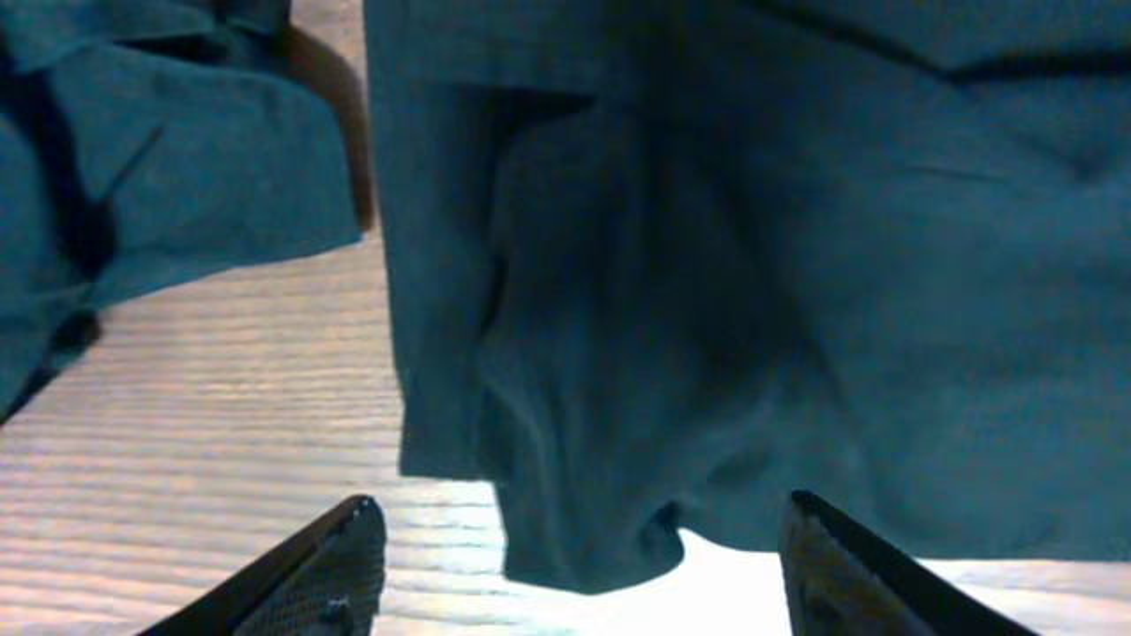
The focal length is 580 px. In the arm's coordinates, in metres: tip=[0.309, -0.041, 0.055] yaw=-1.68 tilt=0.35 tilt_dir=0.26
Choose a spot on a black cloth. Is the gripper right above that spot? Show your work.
Black cloth: pixel (174, 182)
Going straight down, the gripper lands at: (596, 415)
Error right in the image ≈ -0.114 m
Error up in the image ≈ 0.062 m
Image right, in the arm's axes = (cos(yaw), sin(yaw)) = (cos(-1.68), sin(-1.68)) = (-0.109, -0.994)
Image up, in the arm's axes = (-sin(yaw), cos(yaw)) = (0.994, -0.109)
Move = error right × image right + error up × image up = -0.114 × (-0.109, -0.994) + 0.062 × (0.994, -0.109) = (0.074, 0.107) m
Target = tip + move = (0.309, -0.041) + (0.074, 0.107) = (0.383, 0.066) m
Length of the move = √(0.074² + 0.107²) = 0.130 m
Lined up (within 0.02 m)? 0.130 ≥ 0.02, so no
